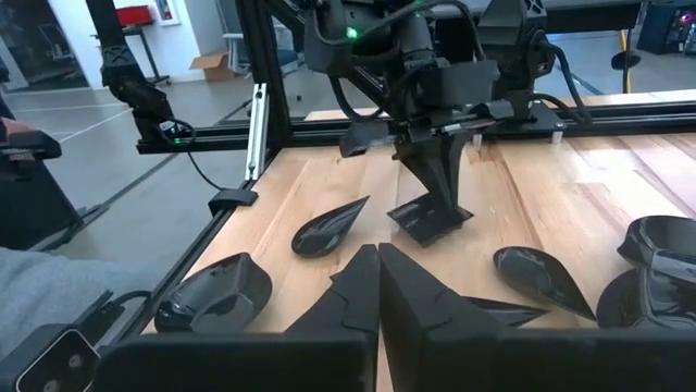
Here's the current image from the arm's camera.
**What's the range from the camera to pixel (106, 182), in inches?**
101.7 inches

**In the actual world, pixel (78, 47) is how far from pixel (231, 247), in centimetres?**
582.4 centimetres

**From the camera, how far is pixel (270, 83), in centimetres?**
53.3 centimetres

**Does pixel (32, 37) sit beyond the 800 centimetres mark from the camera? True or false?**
false

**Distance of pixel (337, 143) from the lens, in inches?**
22.2 inches

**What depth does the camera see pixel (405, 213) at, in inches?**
14.6 inches

